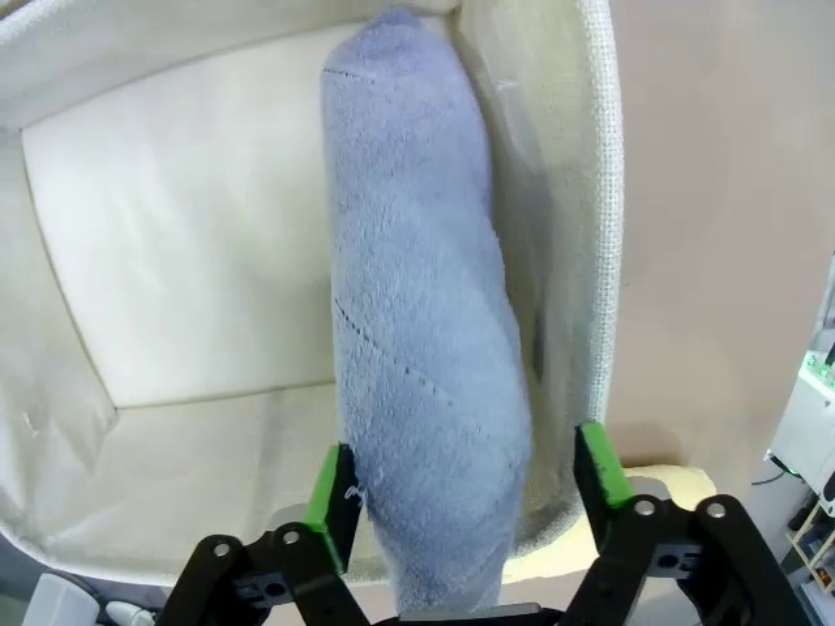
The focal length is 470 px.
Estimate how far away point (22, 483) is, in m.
0.177
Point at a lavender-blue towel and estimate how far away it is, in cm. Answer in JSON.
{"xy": [418, 327], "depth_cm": 14.4}
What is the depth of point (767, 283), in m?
0.294
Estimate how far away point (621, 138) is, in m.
0.104
